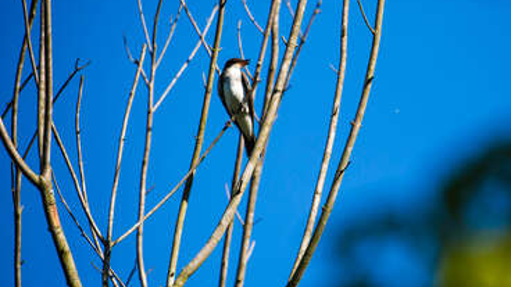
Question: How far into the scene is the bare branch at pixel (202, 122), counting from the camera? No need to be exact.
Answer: 191 centimetres

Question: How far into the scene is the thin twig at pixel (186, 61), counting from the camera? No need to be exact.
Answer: 201 centimetres

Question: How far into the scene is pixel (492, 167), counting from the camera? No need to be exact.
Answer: 138 centimetres

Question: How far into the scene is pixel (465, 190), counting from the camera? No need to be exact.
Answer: 138 centimetres

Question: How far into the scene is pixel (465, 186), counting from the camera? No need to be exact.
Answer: 138 centimetres

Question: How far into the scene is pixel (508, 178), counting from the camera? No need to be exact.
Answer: 138 centimetres

